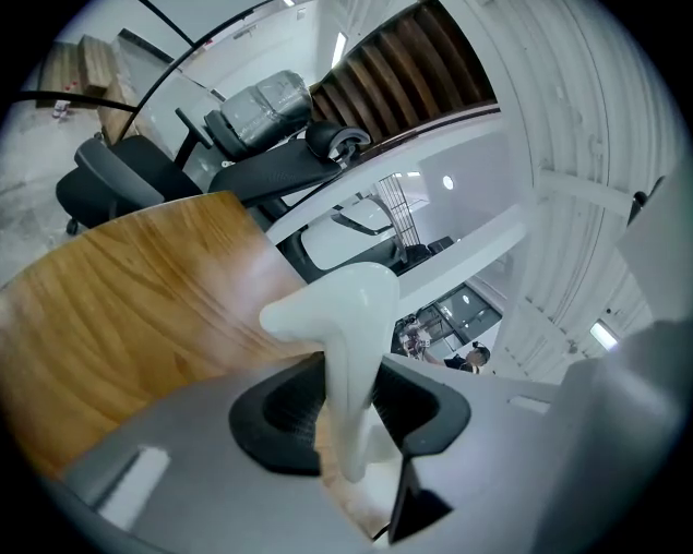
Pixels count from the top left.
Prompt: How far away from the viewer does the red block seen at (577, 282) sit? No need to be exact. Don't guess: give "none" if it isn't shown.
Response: none

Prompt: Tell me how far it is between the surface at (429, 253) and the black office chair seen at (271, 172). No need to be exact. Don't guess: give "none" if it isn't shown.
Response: 1.7 meters

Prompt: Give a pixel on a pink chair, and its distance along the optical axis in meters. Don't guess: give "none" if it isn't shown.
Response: none

